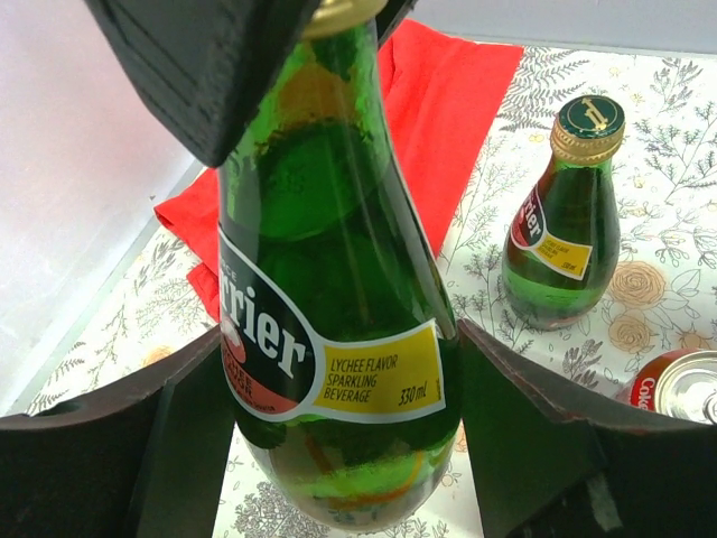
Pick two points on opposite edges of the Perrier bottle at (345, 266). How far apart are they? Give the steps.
True size ≈ 4.4 cm
Edge pixels: (221, 294), (429, 248)
Size in the image = √((429 − 221)² + (294 − 248)²) = 213 px
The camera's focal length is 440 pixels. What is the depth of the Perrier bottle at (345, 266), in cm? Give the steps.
Depth = focal length × true size / size in the image = 440 × 4.4 / 213 = 9.1 cm
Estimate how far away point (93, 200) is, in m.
0.45
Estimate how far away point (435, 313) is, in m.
0.10
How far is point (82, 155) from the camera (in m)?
0.43
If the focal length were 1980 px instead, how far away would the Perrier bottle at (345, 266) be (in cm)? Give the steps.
Depth = focal length × true size / size in the image = 1980 × 4.4 / 213 = 40.9 cm
